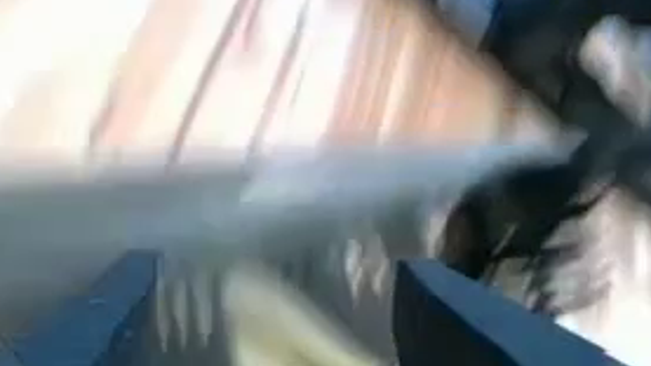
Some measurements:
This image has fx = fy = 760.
pixel (x=316, y=228) to pixel (x=99, y=353) dist (centimeters): 37.7
sensor-to-pixel (x=316, y=228) distance (centimeters): 44.6
d(pixel (x=276, y=19), pixel (x=85, y=64)) (centimeters): 14.3
pixel (x=99, y=353) depth (from camera) (centimeters): 7.0
